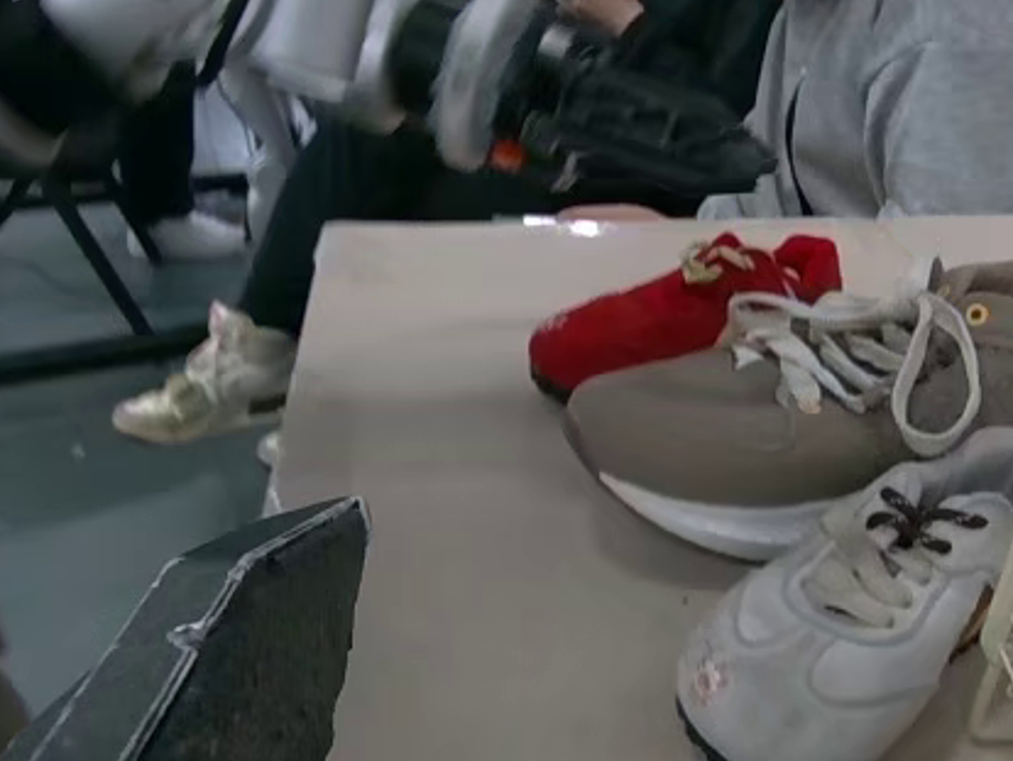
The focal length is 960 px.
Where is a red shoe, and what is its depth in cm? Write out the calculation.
Position in the image: (669, 316)
Edges: (532, 372), (829, 240)
Apparent span = √((829 - 532)² + (372 - 240)²) = 325 px
True span ≈ 15.4 cm
Depth = focal length · true span / apparent span = 960 · 15.4 / 325 = 45.5 cm
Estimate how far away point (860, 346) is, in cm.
35.1
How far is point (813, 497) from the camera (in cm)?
33.6
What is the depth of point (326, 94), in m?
0.365
